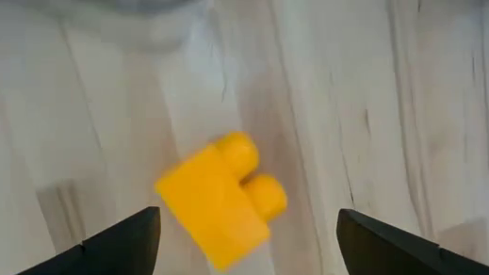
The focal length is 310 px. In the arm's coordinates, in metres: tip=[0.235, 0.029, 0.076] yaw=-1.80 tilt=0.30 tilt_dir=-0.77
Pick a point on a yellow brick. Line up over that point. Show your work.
Yellow brick: at (220, 206)
Spot straight below the gripper: (224, 192)
Error right in the picture ≈ -0.002 m
Error up in the picture ≈ -0.009 m
Picture right, in the arm's axes = (cos(yaw), sin(yaw)) = (cos(-1.80), sin(-1.80)) = (-0.227, -0.974)
Picture up, in the arm's axes = (-sin(yaw), cos(yaw)) = (0.974, -0.227)
Move = error right × picture right + error up × picture up = -0.002 × (-0.227, -0.974) + (-0.009) × (0.974, -0.227) = (-0.008, 0.004) m
Target = tip + move = (0.235, 0.029) + (-0.008, 0.004) = (0.227, 0.033) m
Length of the move = √((-0.008)² + 0.004²) = 0.009 m
Lined up before moving (within 0.02 m)? 0.009 < 0.02, so yes
